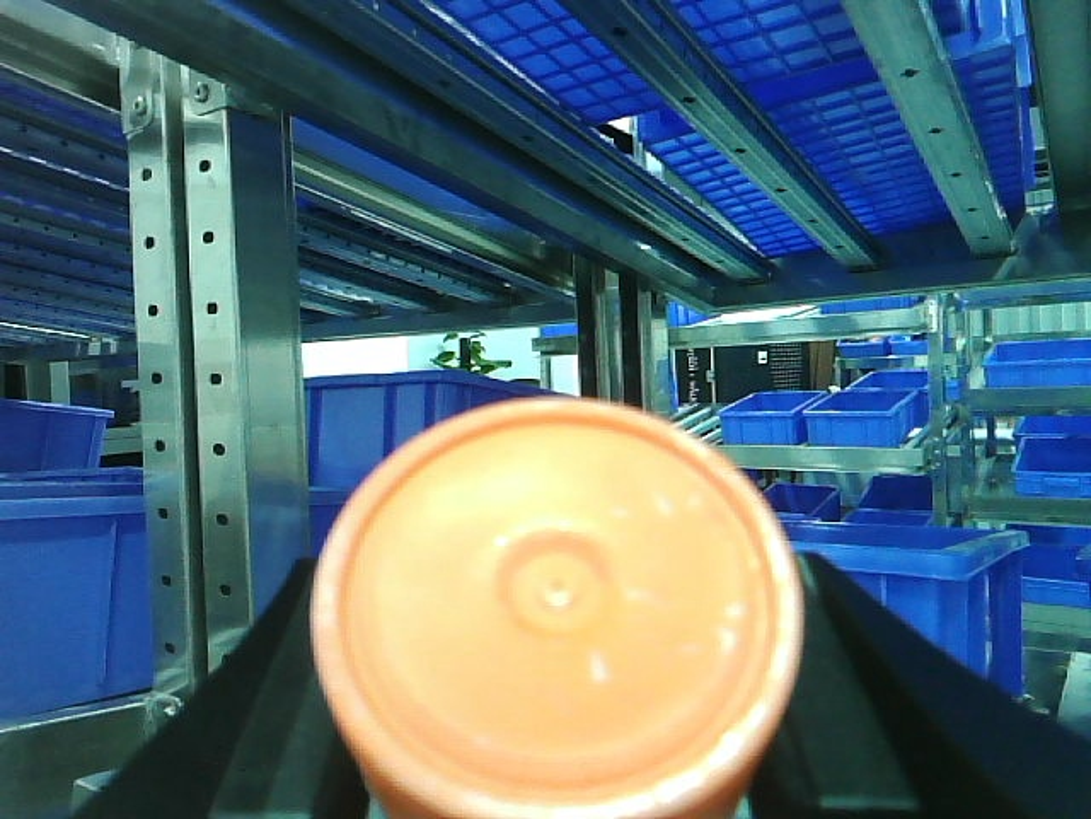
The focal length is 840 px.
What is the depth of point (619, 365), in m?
1.070
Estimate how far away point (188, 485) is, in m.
0.587
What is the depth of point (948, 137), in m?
0.686
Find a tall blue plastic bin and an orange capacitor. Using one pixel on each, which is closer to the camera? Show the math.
Tall blue plastic bin: pixel (362, 417), depth ≈ 102.6 cm
Orange capacitor: pixel (558, 609), depth ≈ 8.2 cm
Depths: 8.2 < 102.6
Answer: orange capacitor
